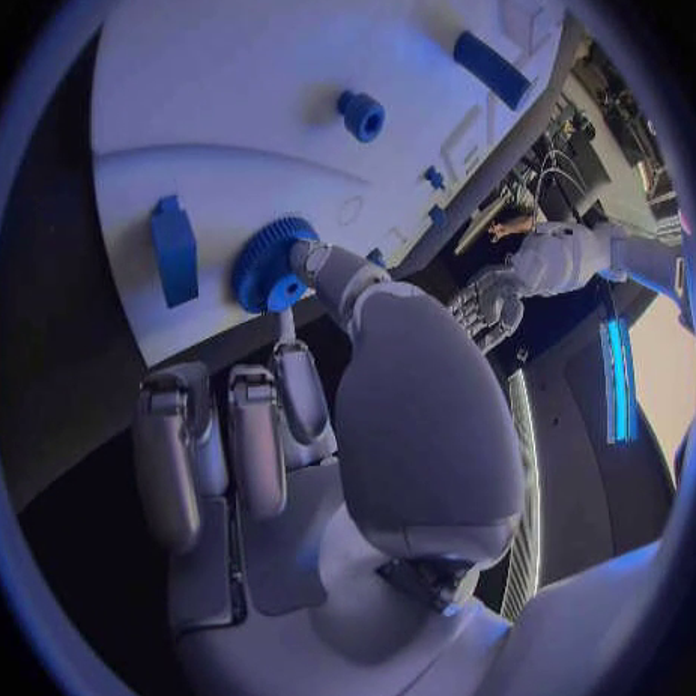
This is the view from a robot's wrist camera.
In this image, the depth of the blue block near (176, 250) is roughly 4.5cm.
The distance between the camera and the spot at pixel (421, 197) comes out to 21.2cm.
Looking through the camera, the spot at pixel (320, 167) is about 9.4cm away.
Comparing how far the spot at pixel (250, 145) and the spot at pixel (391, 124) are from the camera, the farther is the spot at pixel (391, 124).
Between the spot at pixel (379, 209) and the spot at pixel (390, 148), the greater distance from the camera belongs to the spot at pixel (379, 209).
